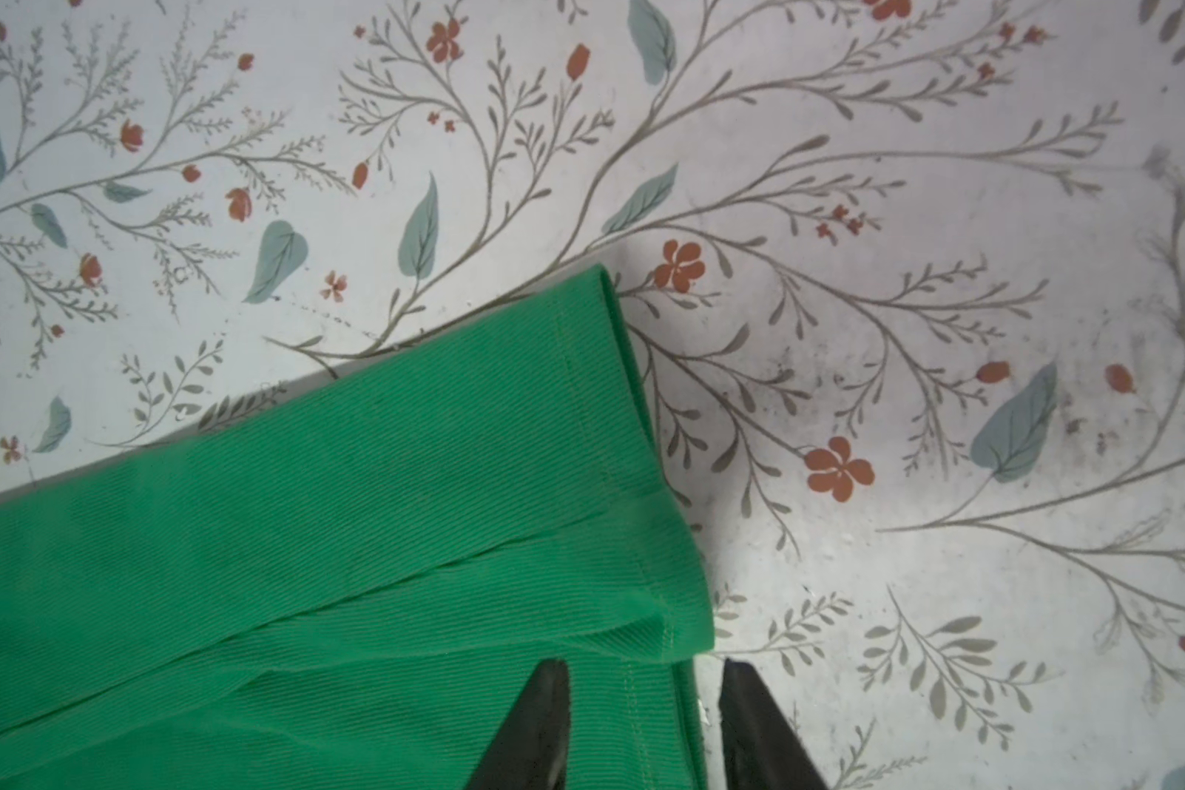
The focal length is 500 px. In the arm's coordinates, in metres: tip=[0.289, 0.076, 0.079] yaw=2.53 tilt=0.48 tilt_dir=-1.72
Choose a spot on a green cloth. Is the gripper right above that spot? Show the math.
Green cloth: at (248, 630)
Spot straight below the gripper: (680, 582)
Error right in the image: about -0.156 m
Error up in the image: about -0.028 m
Image right, in the arm's axes = (cos(yaw), sin(yaw)) = (cos(2.53), sin(2.53)) = (-0.819, 0.574)
Image up, in the arm's axes = (-sin(yaw), cos(yaw)) = (-0.574, -0.819)
Move = error right * image right + error up * image up = -0.156 * (-0.819, 0.574) + (-0.028) * (-0.574, -0.819) = (0.144, -0.067) m
Target = tip + move = (0.289, 0.076) + (0.144, -0.067) = (0.433, 0.009) m
Length of the move = sqrt(0.144^2 + (-0.067)^2) = 0.159 m
Lined up (within 0.02 m)? 0.159 >= 0.02, so no
